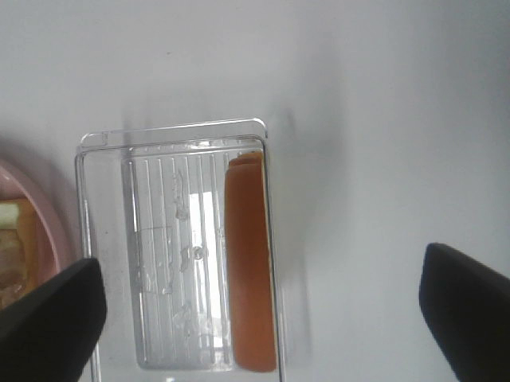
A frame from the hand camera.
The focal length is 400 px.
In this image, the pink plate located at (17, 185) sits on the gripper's left.
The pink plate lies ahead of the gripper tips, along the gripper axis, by 0.19 meters.
